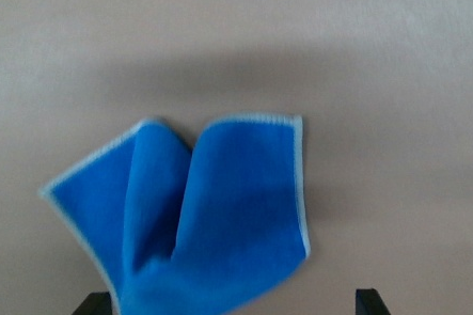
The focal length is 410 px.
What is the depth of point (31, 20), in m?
0.297
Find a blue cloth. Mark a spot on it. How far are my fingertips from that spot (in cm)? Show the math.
Where the fingertips would meet: pixel (235, 296), depth ≈ 16.4 cm
Blue cloth: pixel (190, 234), depth ≈ 24.8 cm
Ahead = object depth − fingertip depth = 24.8 − 16.4 = 8.4 cm
Right of the fingertips ≈ -3.3 cm
Down from the fingertips ≈ -0.7 cm
Total distance = √(ahead² + right² + down²) = √(8.4² + (-3.3)² + (-0.7)²) = 9.1 cm
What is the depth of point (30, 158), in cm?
32.2
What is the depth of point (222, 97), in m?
0.289
